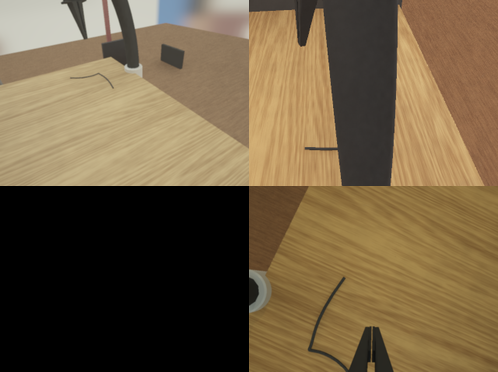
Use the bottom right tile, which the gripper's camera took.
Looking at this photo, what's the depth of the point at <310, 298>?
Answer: Approx. 0.351 metres
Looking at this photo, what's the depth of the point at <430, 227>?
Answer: Approx. 0.367 metres
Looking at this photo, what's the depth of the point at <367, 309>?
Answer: Approx. 0.356 metres
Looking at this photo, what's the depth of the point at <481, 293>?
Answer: Approx. 0.368 metres
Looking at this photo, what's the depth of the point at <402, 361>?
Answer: Approx. 0.356 metres
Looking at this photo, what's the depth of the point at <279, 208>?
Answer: Approx. 1.291 metres
